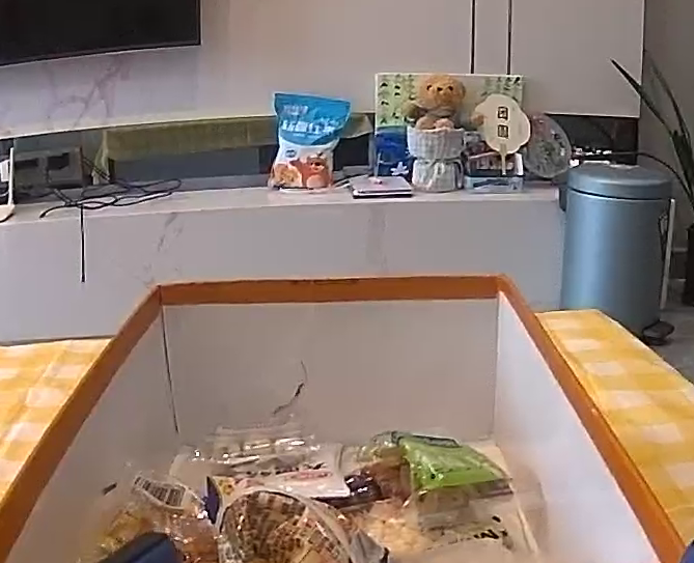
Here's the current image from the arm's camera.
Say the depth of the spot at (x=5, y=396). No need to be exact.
Approximately 57 cm.
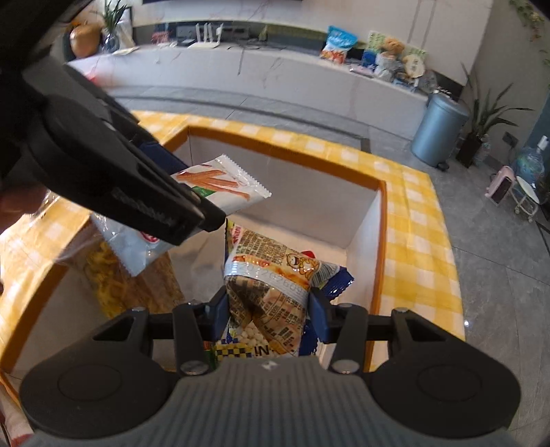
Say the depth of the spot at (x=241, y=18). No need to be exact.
Approximately 128 cm.
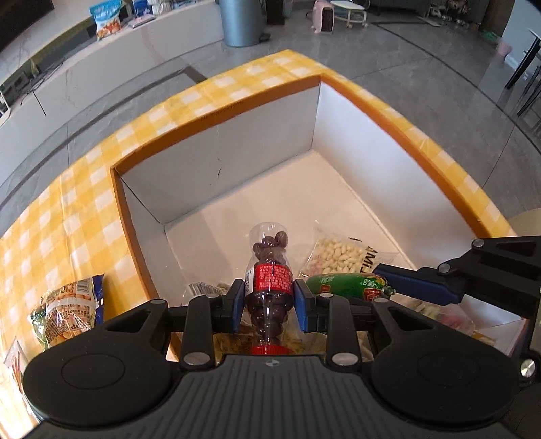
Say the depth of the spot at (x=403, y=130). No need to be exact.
Approximately 33 cm.
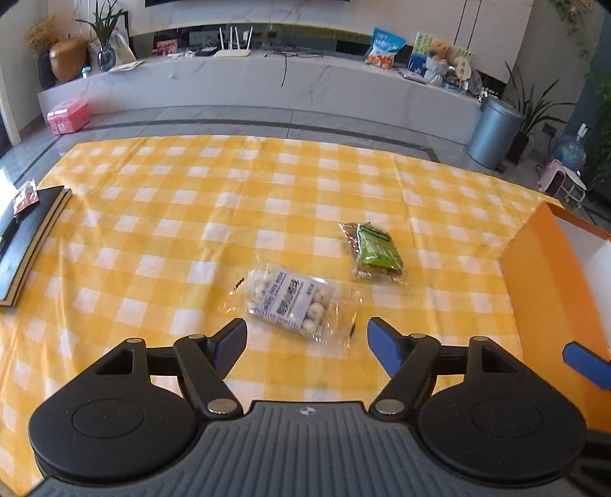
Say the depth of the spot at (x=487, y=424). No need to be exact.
Approximately 5 cm.
